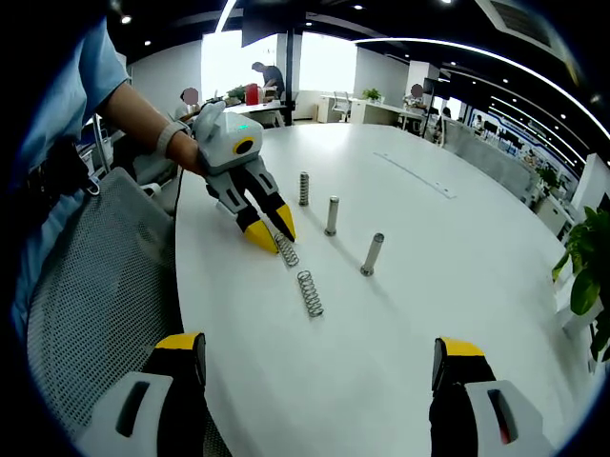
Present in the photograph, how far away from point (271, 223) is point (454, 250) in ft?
1.003

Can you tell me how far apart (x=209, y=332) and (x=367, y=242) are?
236mm

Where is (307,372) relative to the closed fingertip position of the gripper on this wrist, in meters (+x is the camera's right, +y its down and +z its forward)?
(-0.009, 0.059, 0.031)

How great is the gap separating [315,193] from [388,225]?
145 mm

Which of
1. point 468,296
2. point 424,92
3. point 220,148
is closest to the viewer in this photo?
point 220,148

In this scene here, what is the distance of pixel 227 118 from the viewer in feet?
0.600

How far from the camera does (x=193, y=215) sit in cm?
31.2

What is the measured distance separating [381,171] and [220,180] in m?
0.396

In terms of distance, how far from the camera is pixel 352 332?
0.188 metres

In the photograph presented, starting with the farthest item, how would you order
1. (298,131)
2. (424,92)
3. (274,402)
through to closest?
(424,92) > (298,131) > (274,402)

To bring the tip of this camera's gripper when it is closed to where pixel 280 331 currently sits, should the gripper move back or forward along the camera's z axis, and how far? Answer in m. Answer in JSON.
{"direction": "forward", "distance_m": 0.060}

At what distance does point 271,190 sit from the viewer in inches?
10.38

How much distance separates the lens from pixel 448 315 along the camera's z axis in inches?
7.81

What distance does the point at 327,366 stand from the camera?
0.532 ft

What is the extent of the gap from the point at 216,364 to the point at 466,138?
1315 millimetres

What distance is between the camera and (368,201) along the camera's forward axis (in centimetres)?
36.5

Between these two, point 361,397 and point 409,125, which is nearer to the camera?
point 361,397

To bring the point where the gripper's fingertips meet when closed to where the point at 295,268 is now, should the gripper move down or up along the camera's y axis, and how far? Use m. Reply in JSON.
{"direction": "up", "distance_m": 0.028}

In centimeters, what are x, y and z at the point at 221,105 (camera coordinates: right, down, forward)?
(-10.6, -15.7, 17.8)

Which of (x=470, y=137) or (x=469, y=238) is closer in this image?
(x=469, y=238)

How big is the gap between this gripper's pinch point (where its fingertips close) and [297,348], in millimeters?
66

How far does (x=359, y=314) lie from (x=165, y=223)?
1.131 ft

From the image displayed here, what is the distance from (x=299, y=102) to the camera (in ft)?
12.926

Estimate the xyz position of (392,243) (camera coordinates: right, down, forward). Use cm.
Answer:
(11.8, 0.3, 28.7)

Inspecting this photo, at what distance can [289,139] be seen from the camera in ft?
2.119

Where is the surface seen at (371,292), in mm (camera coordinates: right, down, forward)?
(68, 60, 224)

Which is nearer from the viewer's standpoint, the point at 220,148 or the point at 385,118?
the point at 220,148
